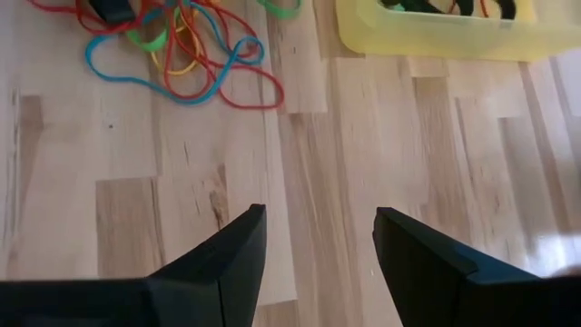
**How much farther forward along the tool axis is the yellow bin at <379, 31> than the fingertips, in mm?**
about 151 mm

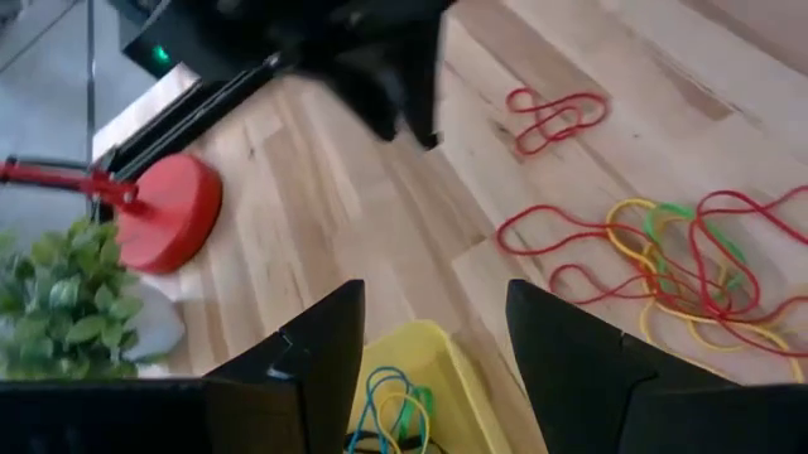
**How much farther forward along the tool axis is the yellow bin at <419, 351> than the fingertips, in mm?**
about 139 mm

